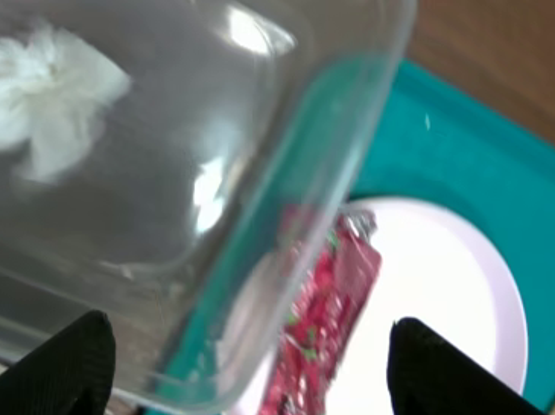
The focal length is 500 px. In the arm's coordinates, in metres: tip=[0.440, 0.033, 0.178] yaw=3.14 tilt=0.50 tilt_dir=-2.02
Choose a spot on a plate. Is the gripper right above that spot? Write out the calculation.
Plate: pixel (446, 285)
Where the gripper would land: (176, 223)
Error right in the picture: about 0.161 m
Error up in the picture: about -0.041 m
Picture right, in the arm's axes = (cos(yaw), sin(yaw)) = (cos(3.14), sin(3.14)) = (-1.000, 0.002)
Picture up, in the arm's axes = (-sin(yaw), cos(yaw)) = (-0.002, -1.000)
Move = error right * picture right + error up * picture up = 0.161 * (-1.000, 0.002) + (-0.041) * (-0.002, -1.000) = (-0.161, 0.041) m
Target = tip + move = (0.440, 0.033) + (-0.161, 0.041) = (0.279, 0.074) m
Distance to move = sqrt((-0.161)^2 + 0.041^2) = 0.166 m
Lined up (within 0.02 m)? 0.166 >= 0.02, so no
